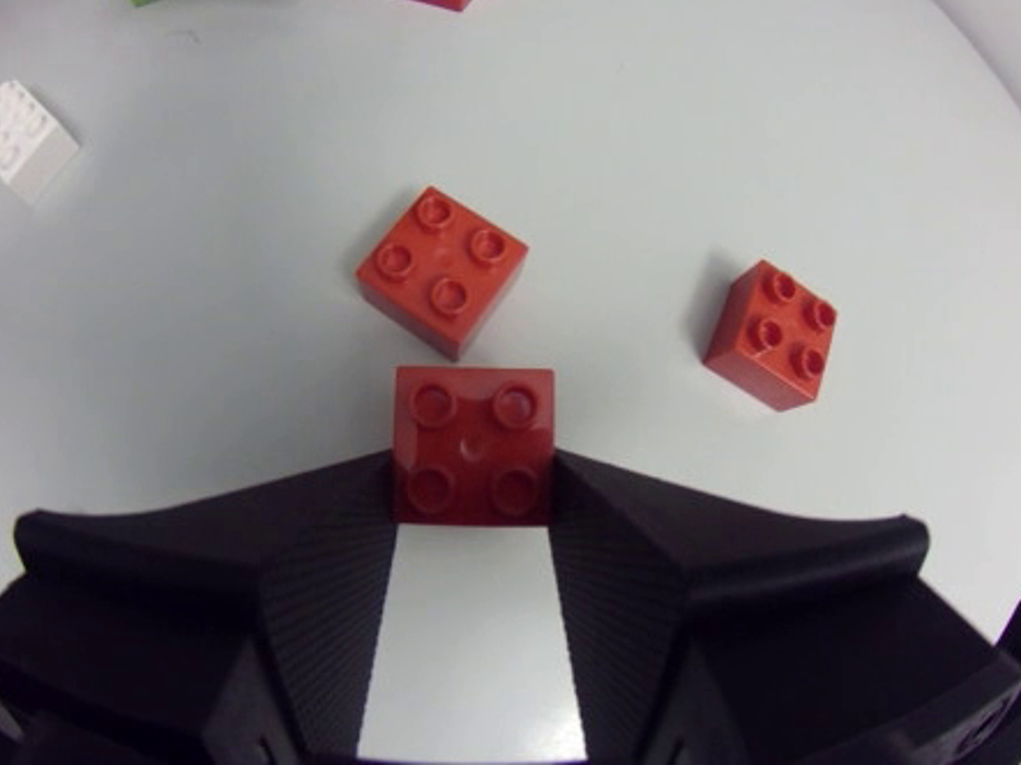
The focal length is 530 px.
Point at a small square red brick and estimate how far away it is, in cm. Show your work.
Position in the image: (473, 443)
Edges: (392, 444), (554, 444)
Apparent size = 554 - 392 = 162 px
True size: about 3.2 cm
Depth = focal length * true size / apparent size = 530 * 3.2 / 162 = 10.5 cm
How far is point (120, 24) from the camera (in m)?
0.177
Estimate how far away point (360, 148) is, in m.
0.159
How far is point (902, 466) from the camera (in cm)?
13.8
